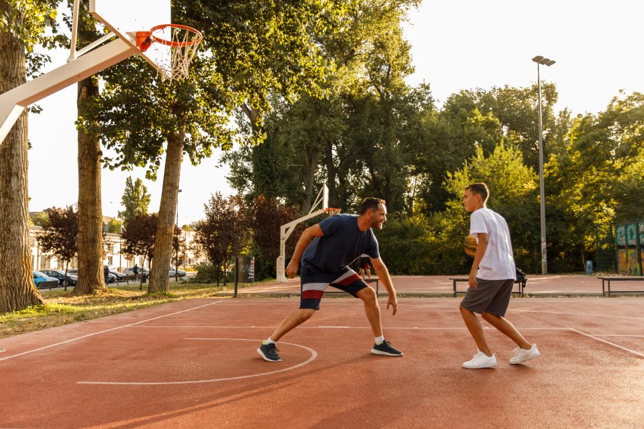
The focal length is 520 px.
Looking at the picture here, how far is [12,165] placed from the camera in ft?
43.1

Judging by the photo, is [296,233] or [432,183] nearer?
[296,233]

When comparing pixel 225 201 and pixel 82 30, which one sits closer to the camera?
pixel 82 30

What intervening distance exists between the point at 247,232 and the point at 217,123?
34.4 feet

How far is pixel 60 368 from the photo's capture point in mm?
6227

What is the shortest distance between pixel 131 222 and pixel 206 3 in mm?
22757

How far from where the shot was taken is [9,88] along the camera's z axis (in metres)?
13.1

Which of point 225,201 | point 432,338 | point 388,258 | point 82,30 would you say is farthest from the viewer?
point 388,258

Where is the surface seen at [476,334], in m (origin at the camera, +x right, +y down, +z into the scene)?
(1.77, 1.38, 5.97)

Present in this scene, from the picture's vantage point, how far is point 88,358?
6.79 metres

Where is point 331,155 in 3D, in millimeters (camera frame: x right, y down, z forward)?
(834, -5091, 44812)

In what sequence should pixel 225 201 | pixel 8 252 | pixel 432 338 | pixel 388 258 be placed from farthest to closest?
pixel 388 258, pixel 225 201, pixel 8 252, pixel 432 338

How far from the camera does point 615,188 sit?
3319 cm

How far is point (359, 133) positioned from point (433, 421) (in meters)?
38.3

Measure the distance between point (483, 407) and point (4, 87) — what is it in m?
13.6

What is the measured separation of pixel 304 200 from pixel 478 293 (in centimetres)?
3437

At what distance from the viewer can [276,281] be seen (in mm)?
29094

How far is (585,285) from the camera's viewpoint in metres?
22.4

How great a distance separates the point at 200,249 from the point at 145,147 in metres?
11.8

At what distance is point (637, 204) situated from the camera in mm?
32906

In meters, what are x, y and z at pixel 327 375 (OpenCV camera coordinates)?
(0.06, 1.77, 5.75)

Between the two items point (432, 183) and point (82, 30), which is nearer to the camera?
point (82, 30)

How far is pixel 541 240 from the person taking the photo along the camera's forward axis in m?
35.9
